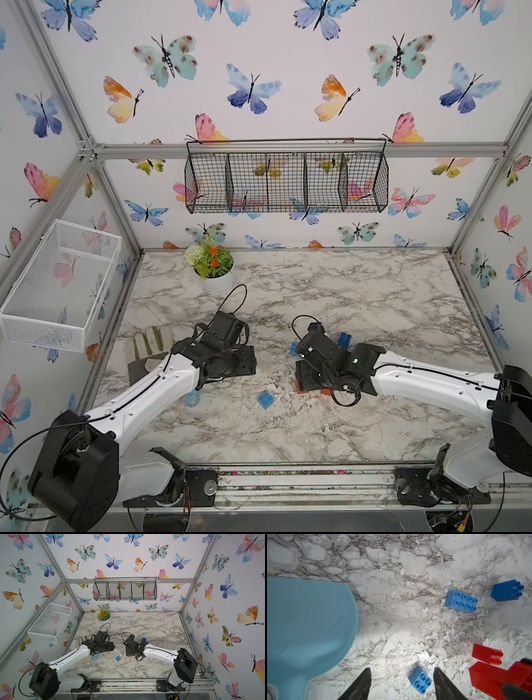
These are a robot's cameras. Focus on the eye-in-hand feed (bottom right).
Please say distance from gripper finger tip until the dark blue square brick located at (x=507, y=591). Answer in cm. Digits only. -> 28.5
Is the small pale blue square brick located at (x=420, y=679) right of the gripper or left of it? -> right
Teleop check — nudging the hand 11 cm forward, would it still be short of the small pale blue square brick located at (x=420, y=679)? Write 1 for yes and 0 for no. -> 0
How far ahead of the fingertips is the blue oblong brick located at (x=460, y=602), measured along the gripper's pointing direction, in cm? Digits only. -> 12.3
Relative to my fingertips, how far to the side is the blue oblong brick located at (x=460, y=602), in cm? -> right: 12.5
